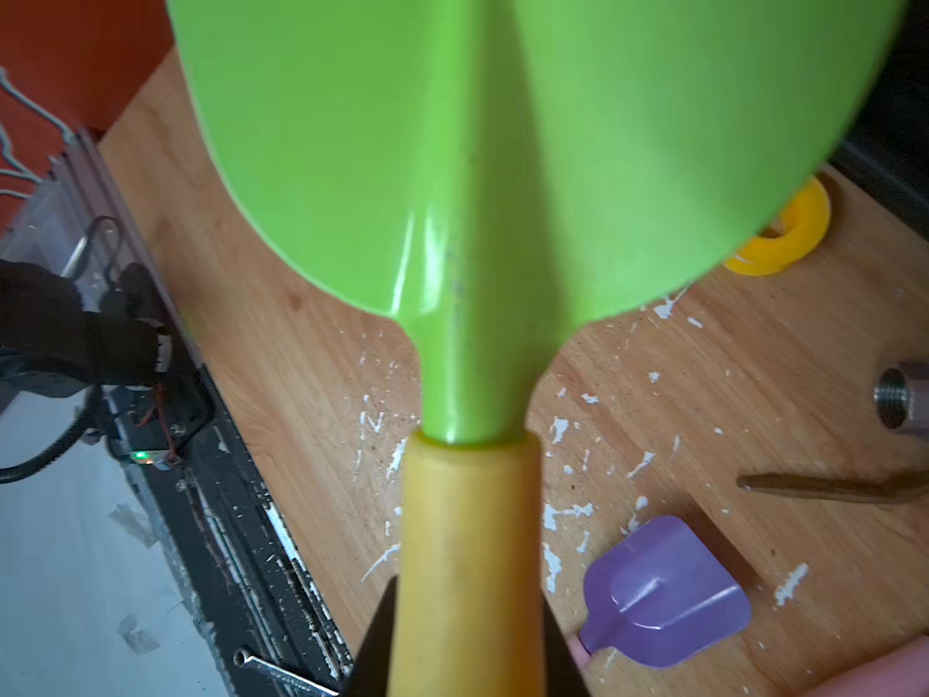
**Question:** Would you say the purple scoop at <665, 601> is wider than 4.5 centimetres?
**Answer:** Yes.

